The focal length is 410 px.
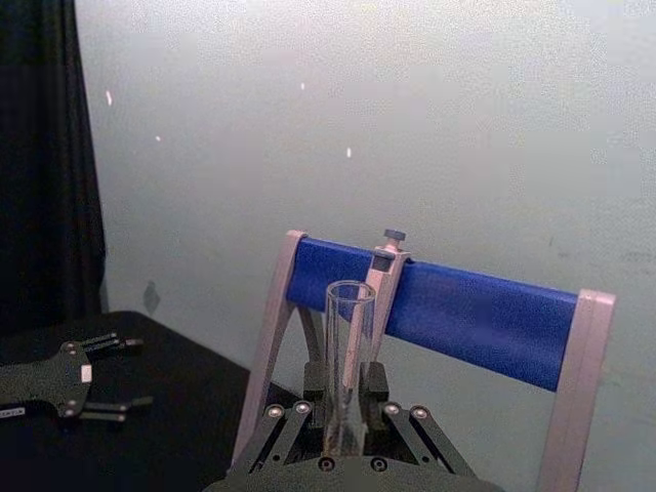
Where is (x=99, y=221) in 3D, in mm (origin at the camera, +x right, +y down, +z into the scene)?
(-530, -58, 941)

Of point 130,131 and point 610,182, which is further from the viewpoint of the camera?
point 130,131

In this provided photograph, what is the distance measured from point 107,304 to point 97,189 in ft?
0.956

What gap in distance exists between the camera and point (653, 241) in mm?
332

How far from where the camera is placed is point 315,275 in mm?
412

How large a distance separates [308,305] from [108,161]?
71.5 cm

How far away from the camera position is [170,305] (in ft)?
2.684

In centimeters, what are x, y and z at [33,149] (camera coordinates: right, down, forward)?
(-63.3, -21.1, 86.5)

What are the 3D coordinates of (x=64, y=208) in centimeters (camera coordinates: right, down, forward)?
(-58.0, -8.4, 88.8)

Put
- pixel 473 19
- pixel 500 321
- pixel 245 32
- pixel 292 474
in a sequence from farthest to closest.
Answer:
pixel 245 32
pixel 473 19
pixel 500 321
pixel 292 474

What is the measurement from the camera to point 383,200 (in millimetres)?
484

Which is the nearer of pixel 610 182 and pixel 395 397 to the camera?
pixel 610 182

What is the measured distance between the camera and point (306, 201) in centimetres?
55.9

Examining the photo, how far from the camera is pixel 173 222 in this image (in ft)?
2.524

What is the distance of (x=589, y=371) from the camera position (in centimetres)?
25.8

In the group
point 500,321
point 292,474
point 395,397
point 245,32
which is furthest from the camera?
point 245,32

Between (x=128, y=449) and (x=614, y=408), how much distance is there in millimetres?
519

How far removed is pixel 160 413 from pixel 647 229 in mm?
593

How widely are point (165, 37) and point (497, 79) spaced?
585mm

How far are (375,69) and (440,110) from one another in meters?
0.096

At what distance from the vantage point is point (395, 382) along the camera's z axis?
50.6cm

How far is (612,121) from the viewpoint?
0.337 metres

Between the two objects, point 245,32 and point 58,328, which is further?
point 58,328
